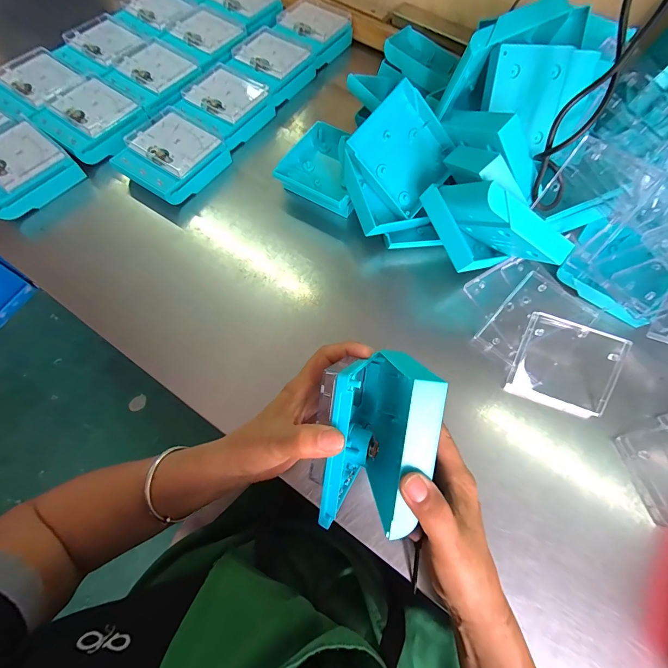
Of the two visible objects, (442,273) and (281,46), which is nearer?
(442,273)

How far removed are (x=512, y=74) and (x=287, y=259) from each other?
307 millimetres

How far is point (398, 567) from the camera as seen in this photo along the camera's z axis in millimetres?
298

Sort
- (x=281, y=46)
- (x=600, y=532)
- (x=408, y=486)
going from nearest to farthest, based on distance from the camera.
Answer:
(x=408, y=486) < (x=600, y=532) < (x=281, y=46)

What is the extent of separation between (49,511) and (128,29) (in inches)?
26.82

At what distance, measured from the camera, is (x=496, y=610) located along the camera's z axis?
8.65 inches

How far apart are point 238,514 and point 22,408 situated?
1.146 meters

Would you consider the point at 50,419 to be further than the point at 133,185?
Yes

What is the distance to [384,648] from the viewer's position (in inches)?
13.32

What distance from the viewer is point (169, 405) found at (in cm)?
110.2

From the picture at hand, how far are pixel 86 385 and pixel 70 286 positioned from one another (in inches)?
34.49

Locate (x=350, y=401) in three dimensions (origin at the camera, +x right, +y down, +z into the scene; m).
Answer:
(0.011, 0.045, 0.223)

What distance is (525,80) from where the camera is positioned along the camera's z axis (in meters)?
0.341

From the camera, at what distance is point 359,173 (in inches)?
15.29

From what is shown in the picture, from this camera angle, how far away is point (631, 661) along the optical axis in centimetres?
27.6

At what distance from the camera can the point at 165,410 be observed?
43.29 inches

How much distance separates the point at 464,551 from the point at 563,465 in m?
0.189

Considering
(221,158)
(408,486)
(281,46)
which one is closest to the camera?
(408,486)

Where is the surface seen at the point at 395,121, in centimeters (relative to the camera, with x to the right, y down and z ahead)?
(7.2, -24.9, 38.6)

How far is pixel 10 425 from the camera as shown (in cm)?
110.8

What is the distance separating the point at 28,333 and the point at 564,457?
5.071ft

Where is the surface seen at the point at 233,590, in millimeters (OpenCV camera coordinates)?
(-70, 178, 230)
